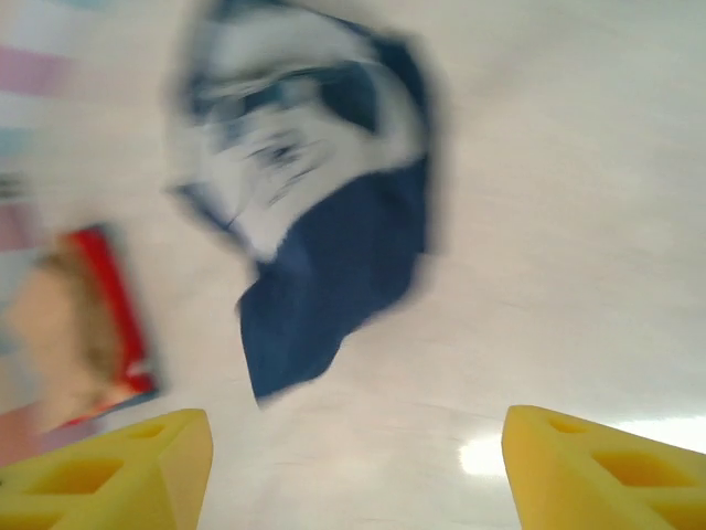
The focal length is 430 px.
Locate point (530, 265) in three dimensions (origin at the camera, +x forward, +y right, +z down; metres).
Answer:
(0.267, 0.112, -0.001)

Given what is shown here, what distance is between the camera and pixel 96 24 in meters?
0.500

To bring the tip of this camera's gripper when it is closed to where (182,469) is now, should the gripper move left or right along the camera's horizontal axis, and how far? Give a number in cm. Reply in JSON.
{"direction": "left", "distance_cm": 3.2}

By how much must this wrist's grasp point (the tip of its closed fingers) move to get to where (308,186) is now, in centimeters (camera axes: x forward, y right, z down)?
(19.4, -2.8, -8.8)

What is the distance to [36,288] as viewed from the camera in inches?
21.19

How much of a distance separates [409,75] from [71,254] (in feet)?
1.531

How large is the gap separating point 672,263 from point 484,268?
99 millimetres

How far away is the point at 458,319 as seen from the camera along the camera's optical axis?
30.0cm

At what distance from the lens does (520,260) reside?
0.884ft

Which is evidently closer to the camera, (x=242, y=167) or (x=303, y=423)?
(x=242, y=167)

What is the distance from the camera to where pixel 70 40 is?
1.757ft

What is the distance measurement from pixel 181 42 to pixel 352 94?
24.3 centimetres

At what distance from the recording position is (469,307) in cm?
29.4

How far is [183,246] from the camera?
47.6 centimetres

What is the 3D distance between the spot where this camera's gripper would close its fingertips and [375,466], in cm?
30.7

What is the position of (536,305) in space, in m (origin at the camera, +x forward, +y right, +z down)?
(0.268, 0.117, 0.024)

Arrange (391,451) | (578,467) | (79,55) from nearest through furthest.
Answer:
(578,467) → (391,451) → (79,55)

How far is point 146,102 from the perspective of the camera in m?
0.470

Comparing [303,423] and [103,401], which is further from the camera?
[103,401]

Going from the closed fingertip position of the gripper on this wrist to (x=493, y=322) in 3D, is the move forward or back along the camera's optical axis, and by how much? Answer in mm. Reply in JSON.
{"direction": "forward", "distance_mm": 193}

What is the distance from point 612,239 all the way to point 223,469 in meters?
0.474

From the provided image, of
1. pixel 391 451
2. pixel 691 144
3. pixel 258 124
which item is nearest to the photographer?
pixel 691 144

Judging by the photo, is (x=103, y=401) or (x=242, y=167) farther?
(x=103, y=401)

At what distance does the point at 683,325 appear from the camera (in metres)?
0.226

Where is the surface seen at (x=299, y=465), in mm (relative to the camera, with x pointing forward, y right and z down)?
(426, -48, 196)

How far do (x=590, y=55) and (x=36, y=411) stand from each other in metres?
0.860

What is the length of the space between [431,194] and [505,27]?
0.107 m
